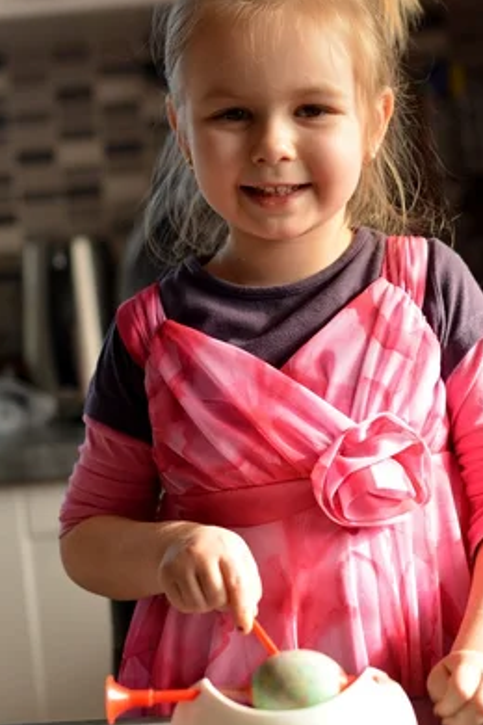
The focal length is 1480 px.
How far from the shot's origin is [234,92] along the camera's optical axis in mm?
906

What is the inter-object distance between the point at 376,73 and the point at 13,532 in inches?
57.3

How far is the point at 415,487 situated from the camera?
917 millimetres

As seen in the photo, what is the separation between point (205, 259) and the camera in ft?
3.52

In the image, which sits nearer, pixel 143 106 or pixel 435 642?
pixel 435 642

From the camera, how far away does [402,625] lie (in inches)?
37.0

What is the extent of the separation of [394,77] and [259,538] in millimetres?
367

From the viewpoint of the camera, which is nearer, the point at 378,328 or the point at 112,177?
the point at 378,328

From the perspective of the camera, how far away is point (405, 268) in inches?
39.5

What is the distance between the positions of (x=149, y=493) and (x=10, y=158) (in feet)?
6.54

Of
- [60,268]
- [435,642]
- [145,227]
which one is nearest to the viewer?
[435,642]

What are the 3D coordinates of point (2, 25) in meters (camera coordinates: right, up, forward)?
(-0.42, 0.59, 2.57)

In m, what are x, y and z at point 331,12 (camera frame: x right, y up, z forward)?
(0.06, 0.23, 0.95)

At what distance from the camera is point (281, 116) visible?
0.90m

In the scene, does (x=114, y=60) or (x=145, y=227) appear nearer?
(x=145, y=227)

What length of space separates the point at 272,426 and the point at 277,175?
0.16 m

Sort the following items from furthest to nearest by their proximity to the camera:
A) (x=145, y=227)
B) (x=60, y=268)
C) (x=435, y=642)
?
(x=60, y=268) > (x=145, y=227) > (x=435, y=642)

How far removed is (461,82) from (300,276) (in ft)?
5.64

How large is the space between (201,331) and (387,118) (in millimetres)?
204

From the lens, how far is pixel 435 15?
276 cm

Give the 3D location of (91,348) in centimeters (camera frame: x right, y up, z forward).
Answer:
(-26, 2, 258)

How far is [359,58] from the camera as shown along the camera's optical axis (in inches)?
37.7

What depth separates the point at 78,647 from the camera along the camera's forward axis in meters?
2.34
